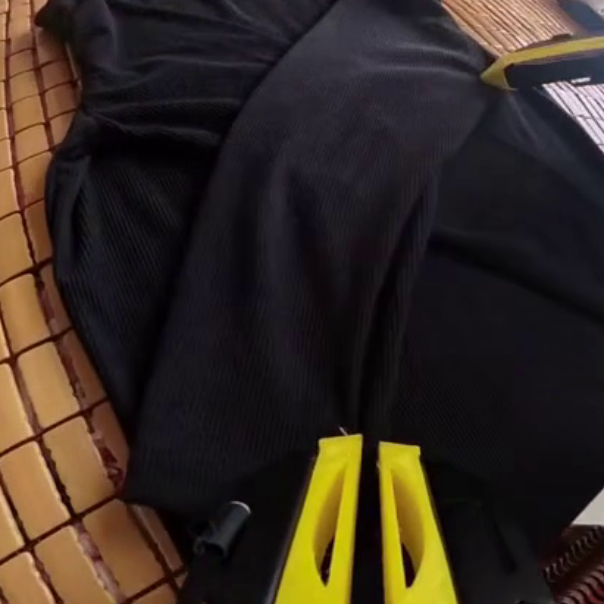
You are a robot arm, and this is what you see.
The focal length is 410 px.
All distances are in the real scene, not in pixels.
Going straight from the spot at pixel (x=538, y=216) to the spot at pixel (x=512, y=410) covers 159 mm.
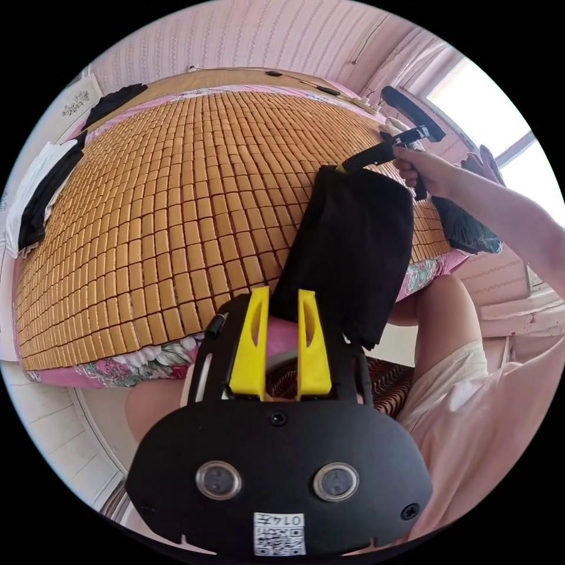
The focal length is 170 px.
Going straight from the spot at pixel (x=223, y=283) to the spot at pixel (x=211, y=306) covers 38 mm.
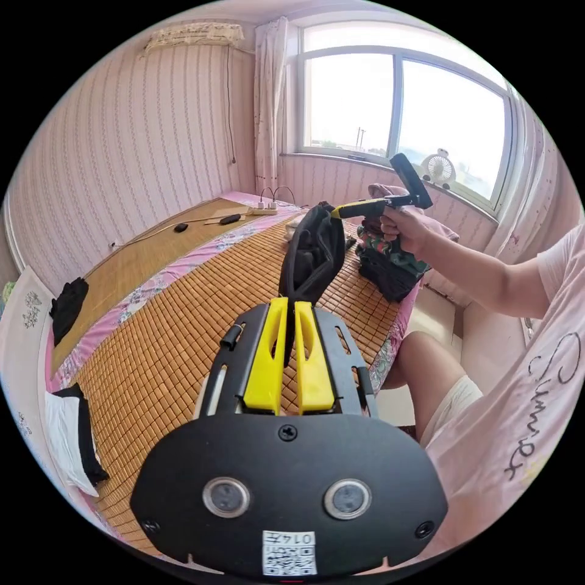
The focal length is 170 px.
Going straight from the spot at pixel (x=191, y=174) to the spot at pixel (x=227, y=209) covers 708 mm.
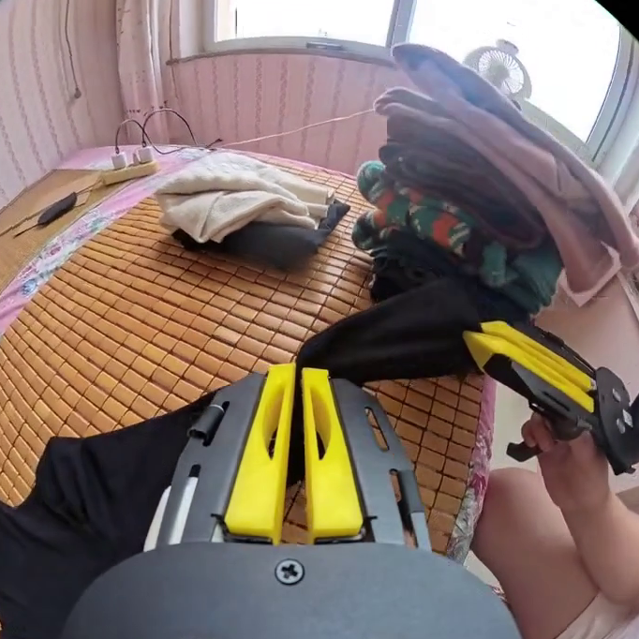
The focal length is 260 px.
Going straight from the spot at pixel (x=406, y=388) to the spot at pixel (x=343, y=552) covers 354 mm.
